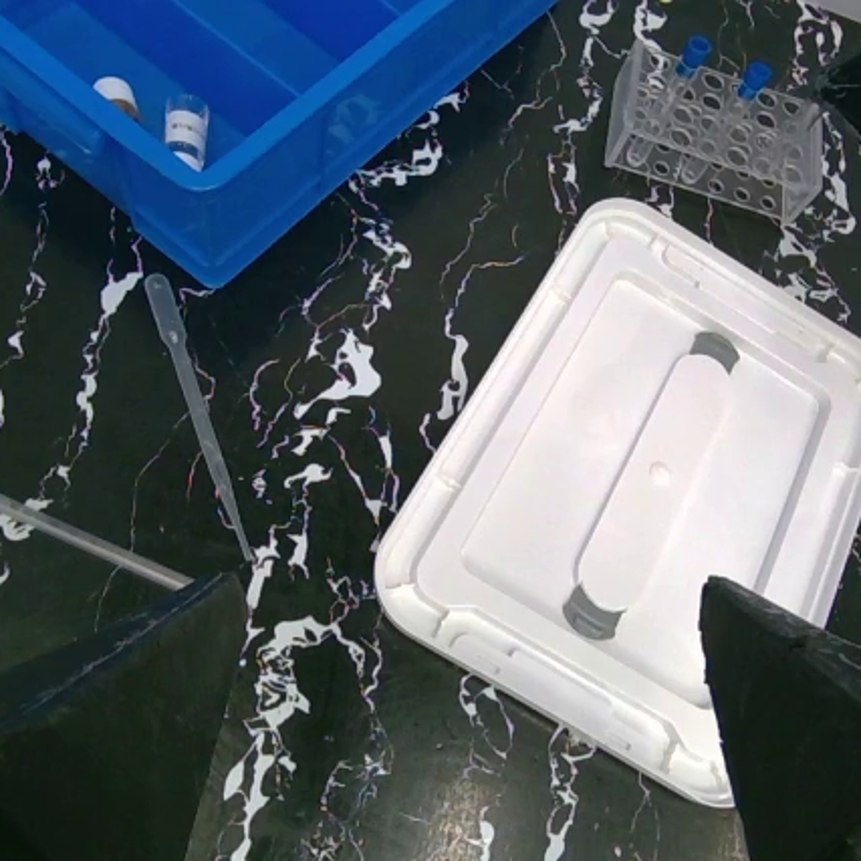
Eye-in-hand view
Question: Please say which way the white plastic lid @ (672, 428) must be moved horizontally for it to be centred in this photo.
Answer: Left

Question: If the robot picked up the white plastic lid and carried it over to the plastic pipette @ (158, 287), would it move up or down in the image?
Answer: Up

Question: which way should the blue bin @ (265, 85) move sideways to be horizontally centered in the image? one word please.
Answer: Right

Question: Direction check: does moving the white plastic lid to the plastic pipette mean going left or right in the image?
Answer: Left

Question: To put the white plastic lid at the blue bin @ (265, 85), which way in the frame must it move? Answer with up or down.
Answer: Up

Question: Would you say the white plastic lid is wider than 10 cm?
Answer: Yes

